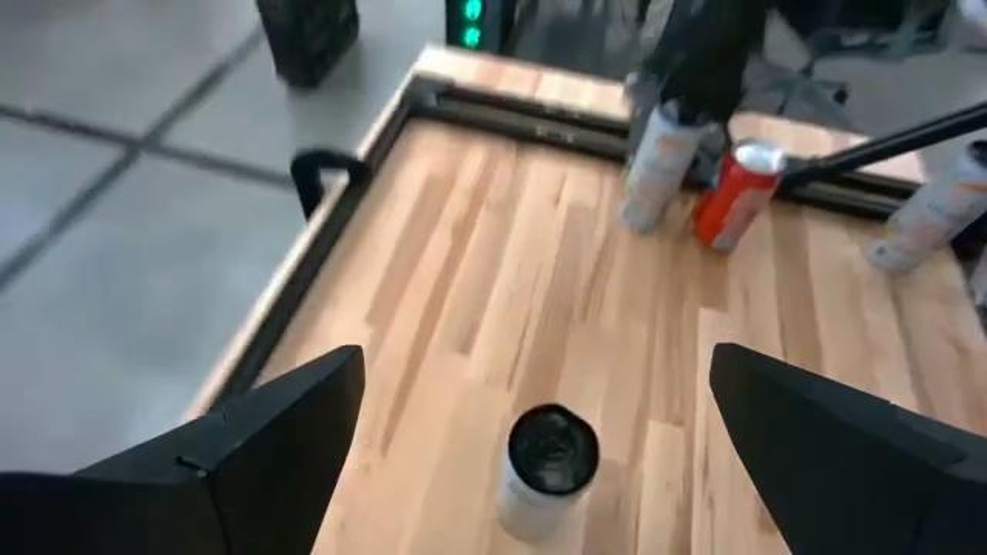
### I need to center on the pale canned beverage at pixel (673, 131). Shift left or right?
right

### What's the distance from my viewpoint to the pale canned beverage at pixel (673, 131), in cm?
49.2

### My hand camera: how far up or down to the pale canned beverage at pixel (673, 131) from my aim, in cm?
up by 2.7

